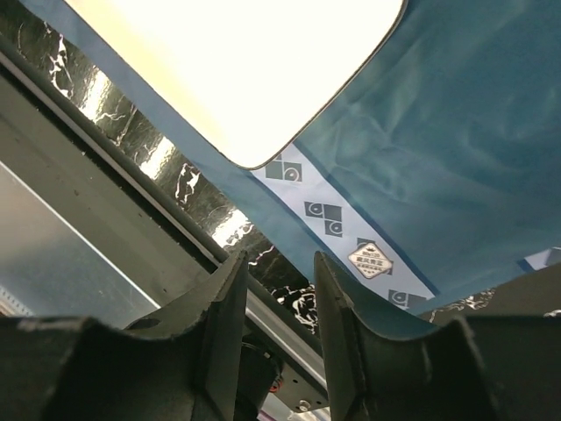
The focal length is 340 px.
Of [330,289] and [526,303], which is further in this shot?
[526,303]

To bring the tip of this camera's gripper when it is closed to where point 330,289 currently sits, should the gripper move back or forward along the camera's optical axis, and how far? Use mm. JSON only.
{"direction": "back", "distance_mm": 46}

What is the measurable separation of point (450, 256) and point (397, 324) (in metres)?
0.21

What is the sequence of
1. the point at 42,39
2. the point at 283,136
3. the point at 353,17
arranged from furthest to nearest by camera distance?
the point at 42,39 → the point at 283,136 → the point at 353,17

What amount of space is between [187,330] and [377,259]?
23.4cm

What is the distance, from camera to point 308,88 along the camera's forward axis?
0.660 feet

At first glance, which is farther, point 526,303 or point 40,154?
point 40,154

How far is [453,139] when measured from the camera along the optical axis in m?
0.21

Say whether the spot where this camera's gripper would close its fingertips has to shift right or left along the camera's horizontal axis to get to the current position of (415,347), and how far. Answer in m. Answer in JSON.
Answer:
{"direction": "right", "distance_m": 0.018}

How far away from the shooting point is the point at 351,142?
0.788 ft

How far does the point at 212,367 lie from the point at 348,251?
221 mm

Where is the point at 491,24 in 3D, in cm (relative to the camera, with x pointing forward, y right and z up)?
(17.9, 11.0, 10.0)

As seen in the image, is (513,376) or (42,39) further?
(42,39)

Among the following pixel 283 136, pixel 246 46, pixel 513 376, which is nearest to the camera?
pixel 513 376

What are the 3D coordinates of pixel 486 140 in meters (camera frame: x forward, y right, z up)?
(0.207, 0.124, 0.045)

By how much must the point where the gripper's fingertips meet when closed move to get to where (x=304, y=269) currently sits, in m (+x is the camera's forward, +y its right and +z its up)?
(0.168, 0.021, -0.032)

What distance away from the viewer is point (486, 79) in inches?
7.56

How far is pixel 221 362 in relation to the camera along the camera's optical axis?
0.09m

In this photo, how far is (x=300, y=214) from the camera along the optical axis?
0.944 feet

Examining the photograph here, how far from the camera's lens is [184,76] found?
0.752ft

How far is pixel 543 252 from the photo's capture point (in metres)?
0.23

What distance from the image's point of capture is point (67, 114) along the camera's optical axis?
1.115ft

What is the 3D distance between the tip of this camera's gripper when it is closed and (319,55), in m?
0.12

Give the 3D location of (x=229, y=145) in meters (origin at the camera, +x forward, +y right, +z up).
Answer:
(0.243, -0.039, 0.049)

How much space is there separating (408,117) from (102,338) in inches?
8.60

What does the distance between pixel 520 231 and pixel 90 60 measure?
35.9cm

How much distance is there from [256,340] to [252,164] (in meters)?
0.23
